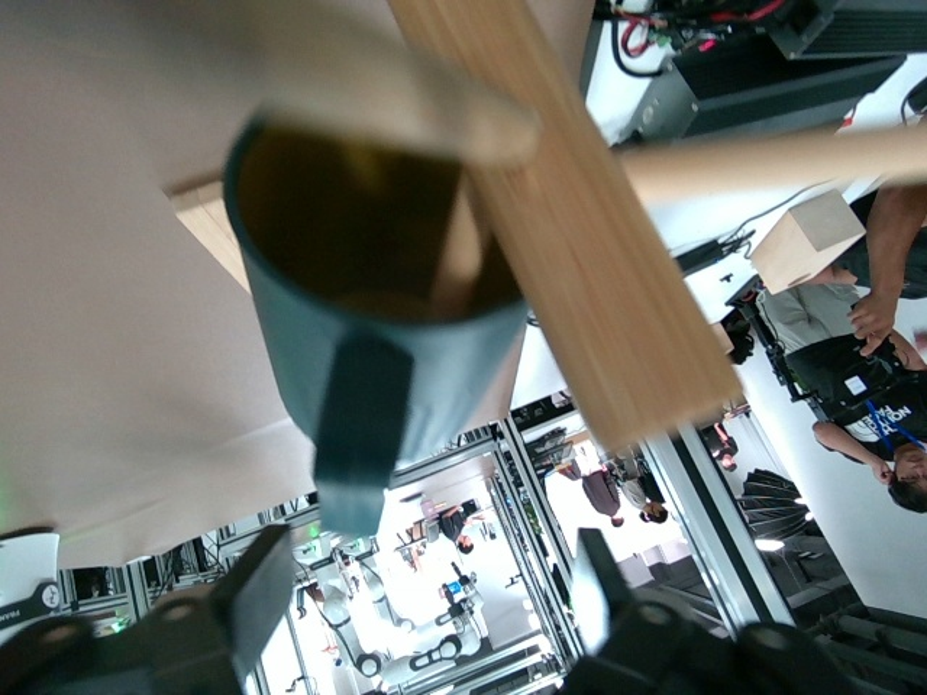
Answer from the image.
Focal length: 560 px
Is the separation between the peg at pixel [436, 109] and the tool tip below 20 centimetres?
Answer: yep
